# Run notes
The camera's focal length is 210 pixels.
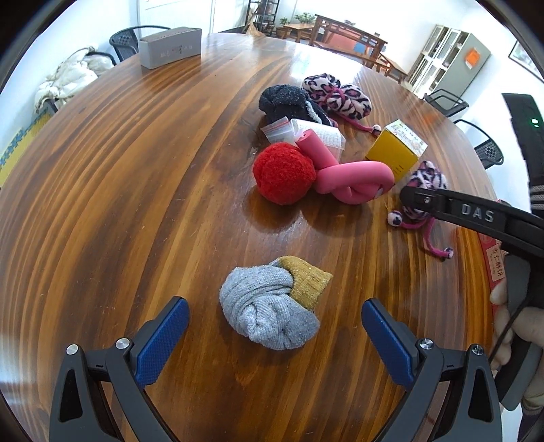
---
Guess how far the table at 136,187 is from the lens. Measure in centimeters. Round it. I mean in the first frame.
Its depth is about 14 cm.
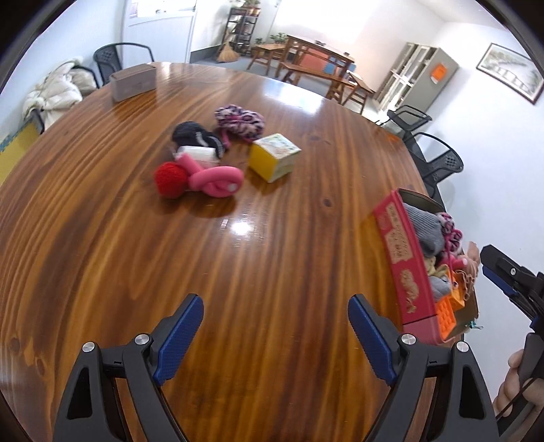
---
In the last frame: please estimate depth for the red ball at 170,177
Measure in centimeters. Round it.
Maybe 20 cm.
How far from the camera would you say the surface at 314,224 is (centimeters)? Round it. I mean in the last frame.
The camera is 27 cm from the surface at 314,224.
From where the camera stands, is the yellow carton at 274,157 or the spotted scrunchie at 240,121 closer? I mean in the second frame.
The yellow carton is closer to the camera.
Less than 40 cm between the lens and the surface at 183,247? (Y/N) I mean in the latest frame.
Y
